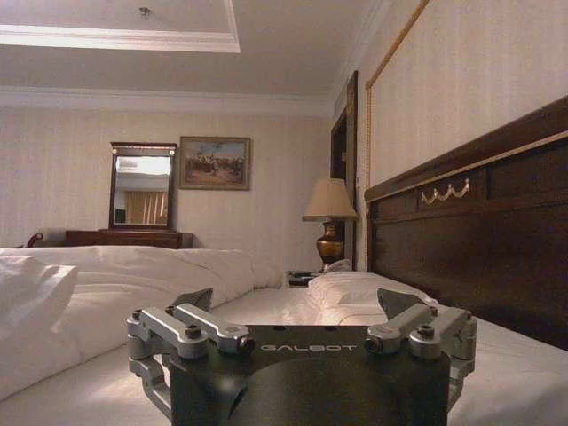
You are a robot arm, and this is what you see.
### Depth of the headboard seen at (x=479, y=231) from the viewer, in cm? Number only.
99

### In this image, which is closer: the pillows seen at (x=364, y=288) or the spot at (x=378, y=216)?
pillows seen at (x=364, y=288)

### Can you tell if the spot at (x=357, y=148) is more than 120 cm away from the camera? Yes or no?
Yes.

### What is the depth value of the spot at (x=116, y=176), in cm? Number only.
368

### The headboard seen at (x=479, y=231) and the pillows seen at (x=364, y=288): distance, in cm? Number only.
47

